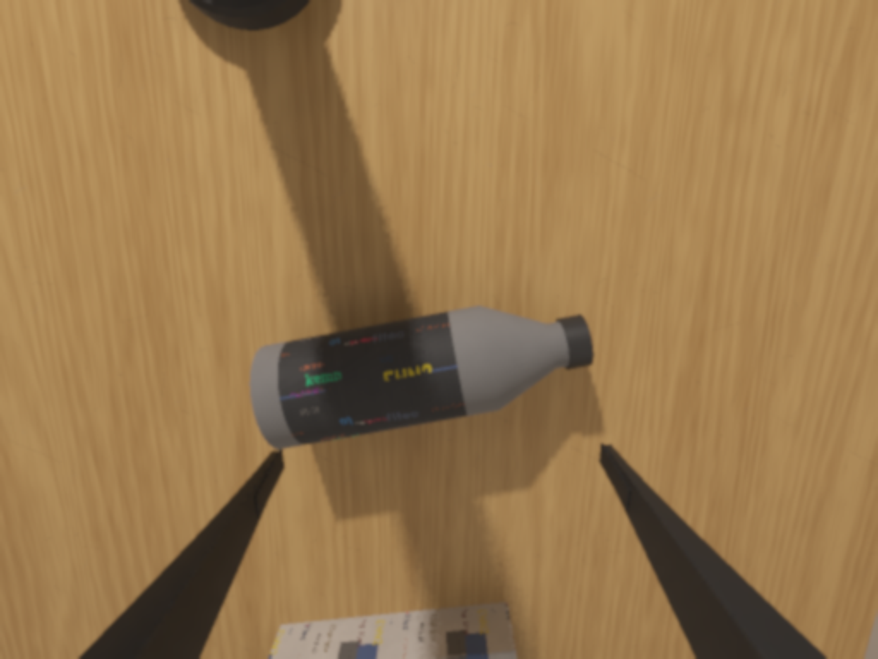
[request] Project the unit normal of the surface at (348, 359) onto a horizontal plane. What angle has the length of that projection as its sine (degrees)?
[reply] 41 degrees.
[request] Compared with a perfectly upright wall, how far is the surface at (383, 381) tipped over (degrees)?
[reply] 77 degrees.
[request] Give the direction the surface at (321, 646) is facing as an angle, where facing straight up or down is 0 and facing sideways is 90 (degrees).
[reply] 90 degrees.
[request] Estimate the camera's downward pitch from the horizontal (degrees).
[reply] 77 degrees.
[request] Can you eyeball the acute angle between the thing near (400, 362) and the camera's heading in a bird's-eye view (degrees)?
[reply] 80 degrees.
